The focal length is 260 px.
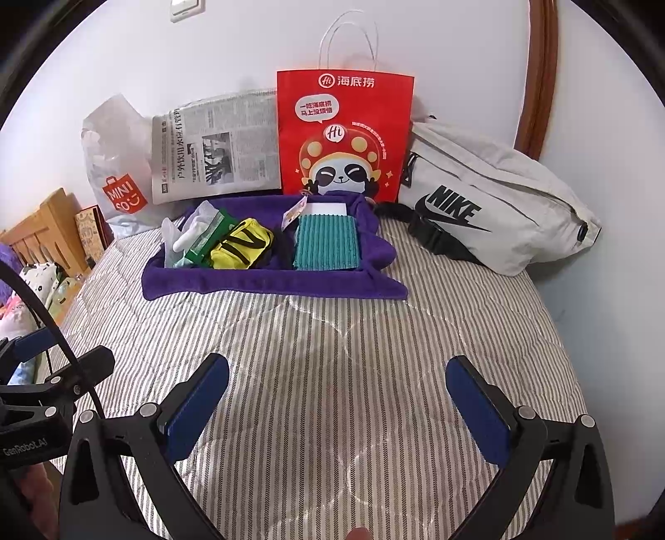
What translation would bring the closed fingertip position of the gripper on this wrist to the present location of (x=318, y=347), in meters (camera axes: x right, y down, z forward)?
(-0.023, 0.039, 0.158)

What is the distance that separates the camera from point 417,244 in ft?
1.410

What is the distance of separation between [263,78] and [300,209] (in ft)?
0.973

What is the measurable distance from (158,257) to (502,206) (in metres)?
0.546

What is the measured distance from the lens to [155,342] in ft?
0.904

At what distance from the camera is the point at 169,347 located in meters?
0.273

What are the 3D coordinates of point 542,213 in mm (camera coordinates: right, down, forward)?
(308, -103, 283)

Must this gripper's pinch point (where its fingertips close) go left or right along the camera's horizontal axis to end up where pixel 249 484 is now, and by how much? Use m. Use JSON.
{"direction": "left", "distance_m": 0.085}

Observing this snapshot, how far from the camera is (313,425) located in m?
0.223

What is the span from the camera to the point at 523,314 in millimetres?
323

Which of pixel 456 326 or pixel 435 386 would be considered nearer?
pixel 435 386

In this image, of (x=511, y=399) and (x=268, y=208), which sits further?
(x=268, y=208)

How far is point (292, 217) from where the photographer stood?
424 millimetres

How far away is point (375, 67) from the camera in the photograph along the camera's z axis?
1.192 ft

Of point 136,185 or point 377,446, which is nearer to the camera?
point 377,446

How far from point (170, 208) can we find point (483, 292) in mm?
625

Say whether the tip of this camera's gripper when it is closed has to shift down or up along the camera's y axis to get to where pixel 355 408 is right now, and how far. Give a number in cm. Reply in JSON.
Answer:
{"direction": "down", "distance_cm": 9.2}

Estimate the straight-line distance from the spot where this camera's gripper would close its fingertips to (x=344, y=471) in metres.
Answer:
0.153

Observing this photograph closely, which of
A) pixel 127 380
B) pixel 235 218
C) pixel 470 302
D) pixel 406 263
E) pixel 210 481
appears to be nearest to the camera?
pixel 210 481

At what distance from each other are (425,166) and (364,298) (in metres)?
0.263

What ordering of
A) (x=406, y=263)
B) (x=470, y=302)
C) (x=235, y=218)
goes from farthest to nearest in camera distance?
1. (x=235, y=218)
2. (x=406, y=263)
3. (x=470, y=302)

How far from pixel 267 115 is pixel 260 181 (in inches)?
5.20

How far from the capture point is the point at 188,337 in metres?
0.286

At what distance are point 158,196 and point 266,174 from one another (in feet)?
0.721

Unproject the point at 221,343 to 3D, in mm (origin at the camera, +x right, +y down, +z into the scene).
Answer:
(-143, 75, 285)

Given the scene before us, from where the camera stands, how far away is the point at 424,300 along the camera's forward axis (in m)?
0.338

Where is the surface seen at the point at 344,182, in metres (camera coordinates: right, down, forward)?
(0.012, -0.185, 0.453)
